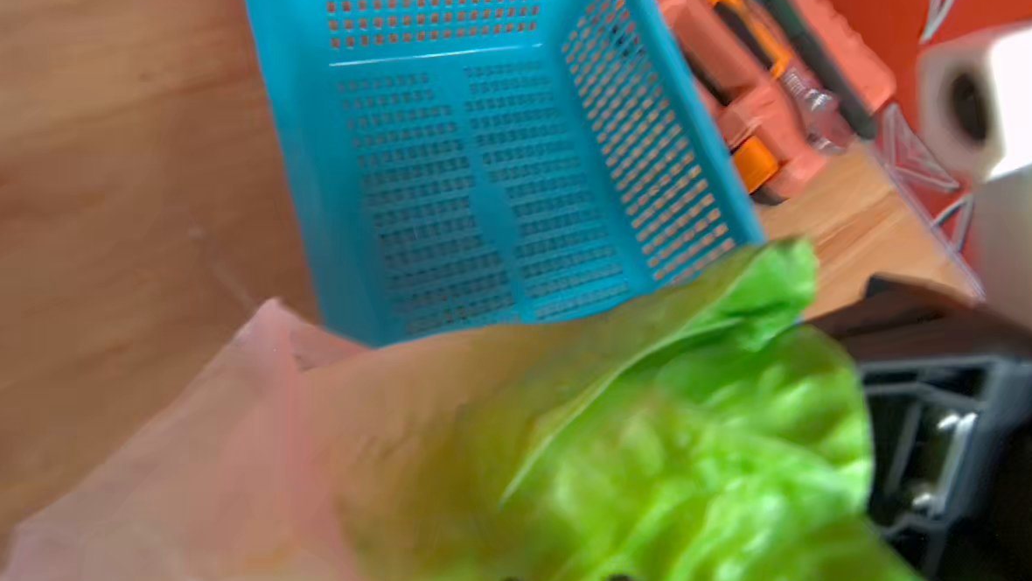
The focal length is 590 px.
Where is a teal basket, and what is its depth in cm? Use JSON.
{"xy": [514, 181], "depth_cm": 45.8}
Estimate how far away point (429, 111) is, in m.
0.456
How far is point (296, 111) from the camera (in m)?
0.320
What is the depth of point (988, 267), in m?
0.180
